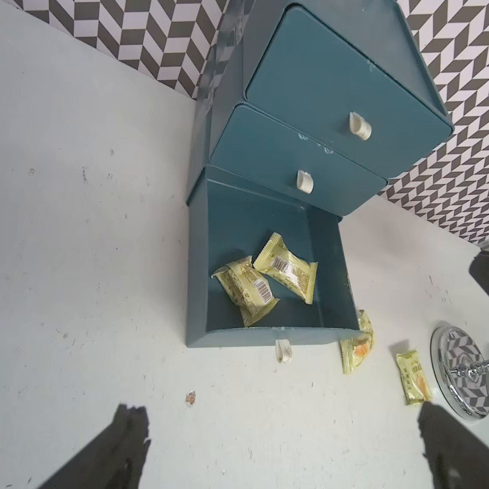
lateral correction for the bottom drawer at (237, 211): left
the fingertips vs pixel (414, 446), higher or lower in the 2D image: higher
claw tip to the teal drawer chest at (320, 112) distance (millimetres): 224
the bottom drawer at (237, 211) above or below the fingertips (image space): above
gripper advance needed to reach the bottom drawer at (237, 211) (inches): 12.3
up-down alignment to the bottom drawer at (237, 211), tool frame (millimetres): 53 down
